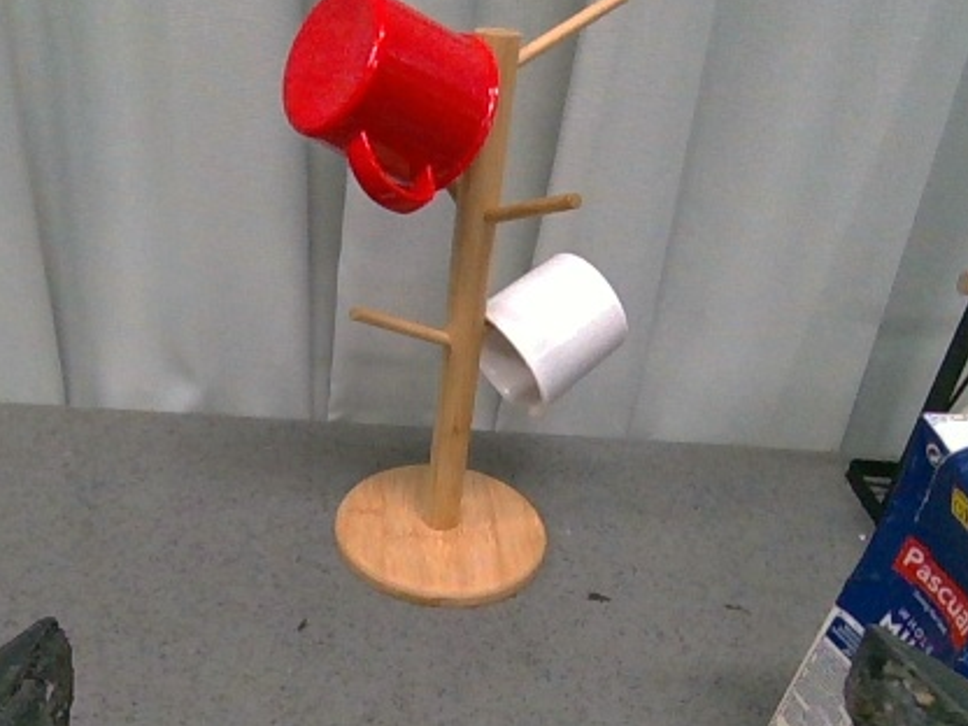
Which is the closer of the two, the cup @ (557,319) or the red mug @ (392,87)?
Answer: the red mug
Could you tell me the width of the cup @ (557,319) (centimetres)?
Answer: 6 cm
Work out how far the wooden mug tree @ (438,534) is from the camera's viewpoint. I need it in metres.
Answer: 0.57 m
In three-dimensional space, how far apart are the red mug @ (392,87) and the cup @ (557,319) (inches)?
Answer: 7 in
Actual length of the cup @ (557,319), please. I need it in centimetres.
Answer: 9 cm
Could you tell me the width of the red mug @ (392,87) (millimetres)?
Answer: 93 mm
